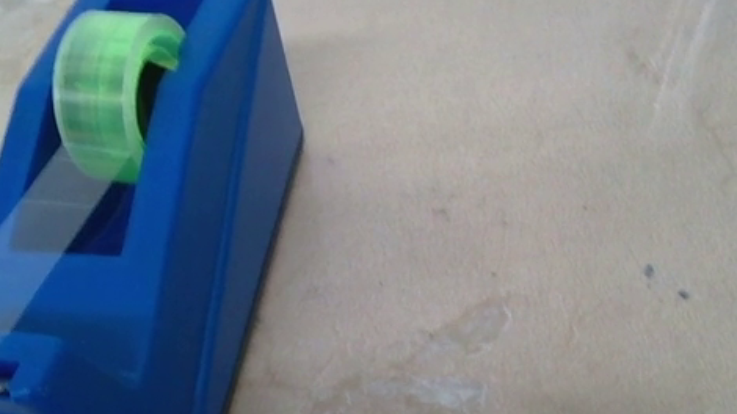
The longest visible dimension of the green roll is 40 mm.
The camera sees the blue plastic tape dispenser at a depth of 114 mm.
